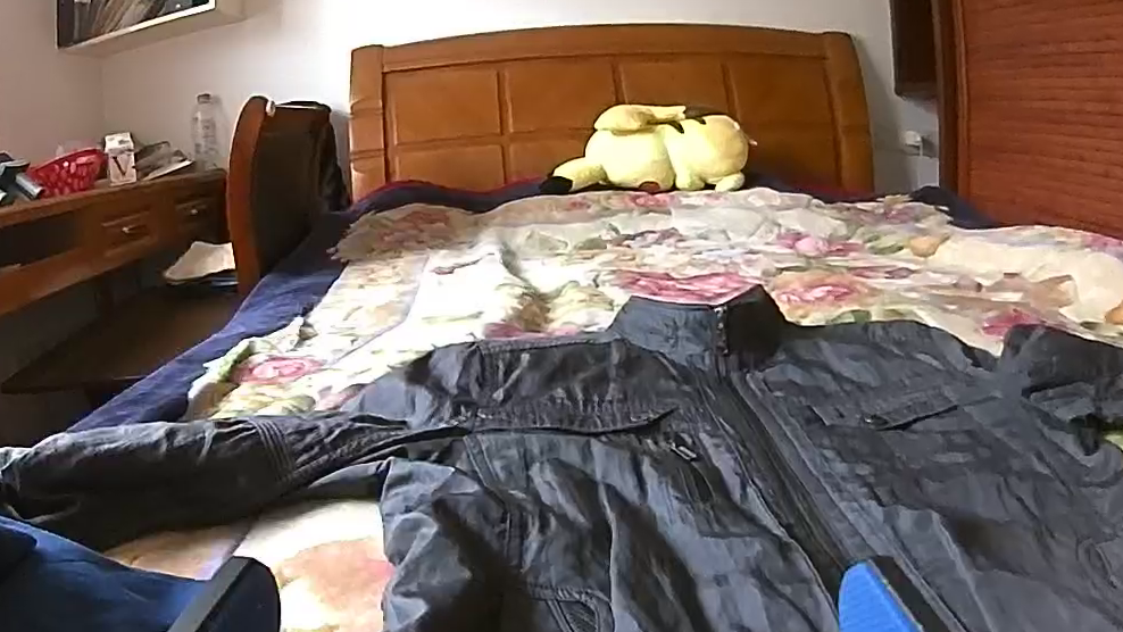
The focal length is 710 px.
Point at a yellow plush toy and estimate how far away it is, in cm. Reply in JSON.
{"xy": [660, 147], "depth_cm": 153.5}
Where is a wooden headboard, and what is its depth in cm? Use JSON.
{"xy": [483, 111], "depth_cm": 172.3}
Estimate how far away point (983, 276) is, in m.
0.89
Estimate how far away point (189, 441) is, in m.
0.39
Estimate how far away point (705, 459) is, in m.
0.44
